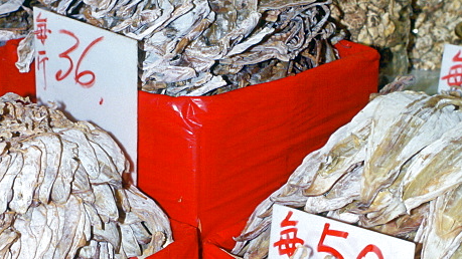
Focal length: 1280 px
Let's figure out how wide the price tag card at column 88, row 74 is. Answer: 0.5ft
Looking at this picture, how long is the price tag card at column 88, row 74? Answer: 0.9ft
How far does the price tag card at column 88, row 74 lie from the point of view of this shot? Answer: 6.3ft
